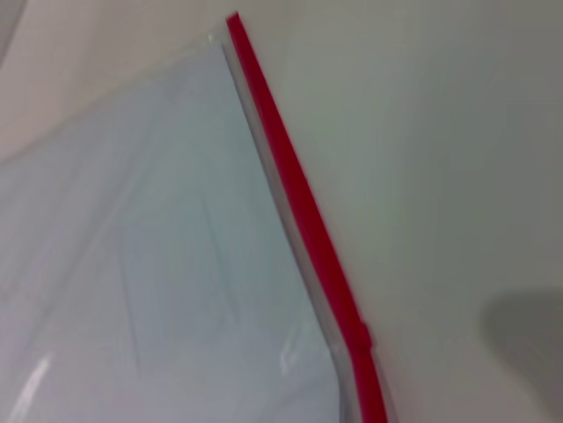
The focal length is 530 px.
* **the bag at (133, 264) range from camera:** 311 millimeters.
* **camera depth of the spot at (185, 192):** 312 millimeters.
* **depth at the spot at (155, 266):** 303 millimeters.
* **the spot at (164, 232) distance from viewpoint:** 308 millimeters.
